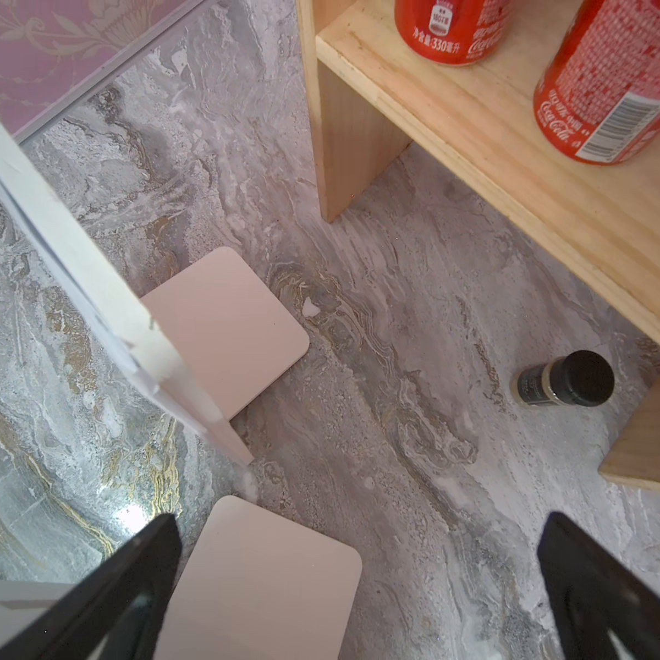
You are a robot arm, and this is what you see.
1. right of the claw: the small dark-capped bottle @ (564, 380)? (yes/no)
Yes.
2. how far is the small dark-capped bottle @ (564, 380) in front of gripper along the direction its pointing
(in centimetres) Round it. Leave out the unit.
18
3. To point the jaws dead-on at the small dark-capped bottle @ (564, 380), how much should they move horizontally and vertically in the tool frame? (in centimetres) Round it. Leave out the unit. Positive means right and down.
(16, 8)
